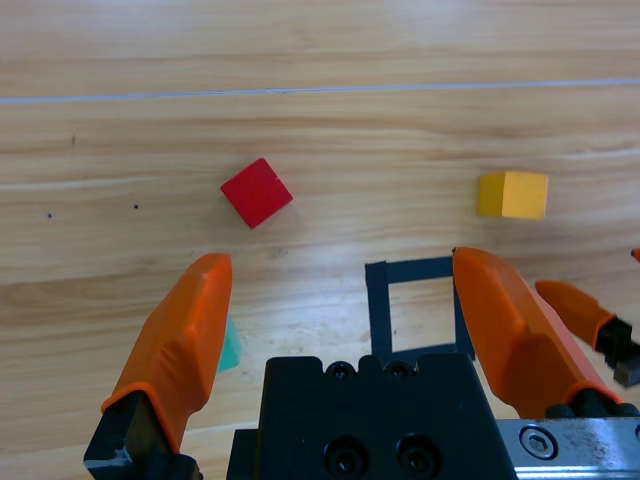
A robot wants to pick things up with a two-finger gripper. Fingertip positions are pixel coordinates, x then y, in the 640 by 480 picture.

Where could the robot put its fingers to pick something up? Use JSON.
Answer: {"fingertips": [[226, 218], [287, 173]]}

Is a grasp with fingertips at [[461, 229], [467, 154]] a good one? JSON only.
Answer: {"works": false, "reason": "misses"}

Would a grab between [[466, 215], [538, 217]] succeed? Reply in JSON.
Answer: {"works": true}

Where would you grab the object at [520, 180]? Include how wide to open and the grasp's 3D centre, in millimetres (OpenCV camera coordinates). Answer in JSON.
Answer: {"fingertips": [[504, 231], [511, 164]], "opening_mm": 62, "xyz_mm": [172, -41, 357]}

